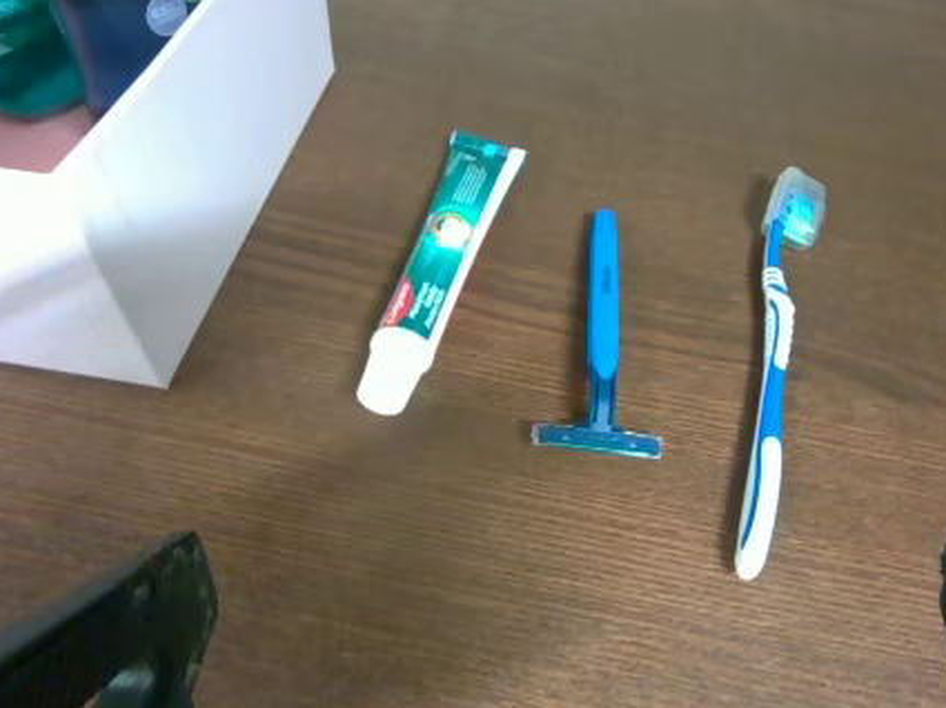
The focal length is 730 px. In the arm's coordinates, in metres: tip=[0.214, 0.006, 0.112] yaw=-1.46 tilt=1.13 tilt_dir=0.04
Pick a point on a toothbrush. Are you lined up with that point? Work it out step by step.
Toothbrush: at (800, 194)
Spot straight below the gripper: below the picture
Offset right in the picture ~ 0.123 m
Offset up in the picture ~ 0.215 m
Picture right, in the arm's axes = (cos(yaw), sin(yaw)) = (cos(-1.46), sin(-1.46)) = (0.111, -0.994)
Picture up, in the arm's axes = (-sin(yaw), cos(yaw)) = (0.994, 0.111)
Move = offset right * picture right + offset up * picture up = 0.123 * (0.111, -0.994) + 0.215 * (0.994, 0.111) = (0.227, -0.098) m
Target = tip + move = (0.214, 0.006) + (0.227, -0.098) = (0.441, -0.092) m
Distance to move = sqrt(0.227**2 + (-0.098)**2) = 0.247 m
Lined up (within 0.02 m)? 0.247 >= 0.02, so no
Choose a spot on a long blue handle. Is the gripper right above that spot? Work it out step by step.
Long blue handle: at (602, 328)
Spot straight below the gripper: below the picture
Offset right in the picture ~ 0.030 m
Offset up in the picture ~ 0.126 m
Picture right, in the arm's axes = (cos(yaw), sin(yaw)) = (cos(-1.46), sin(-1.46)) = (0.111, -0.994)
Picture up, in the arm's axes = (-sin(yaw), cos(yaw)) = (0.994, 0.111)
Move = offset right * picture right + offset up * picture up = 0.030 * (0.111, -0.994) + 0.126 * (0.994, 0.111) = (0.129, -0.016) m
Target = tip + move = (0.214, 0.006) + (0.129, -0.016) = (0.343, -0.010) m
Distance to move = sqrt(0.129**2 + (-0.016)**2) = 0.130 m
Lined up (within 0.02 m)? 0.130 >= 0.02, so no
